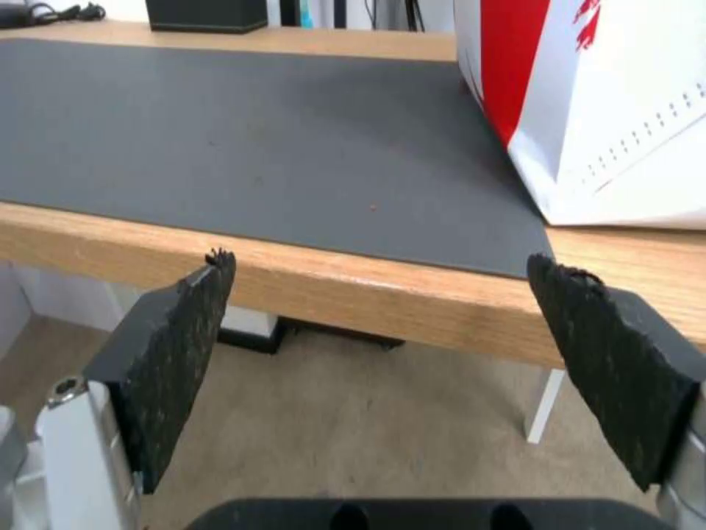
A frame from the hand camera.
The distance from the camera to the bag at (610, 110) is 17.6 centimeters.
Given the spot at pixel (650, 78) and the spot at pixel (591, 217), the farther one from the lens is the spot at pixel (591, 217).
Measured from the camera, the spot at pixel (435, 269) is 18.9 centimeters away.
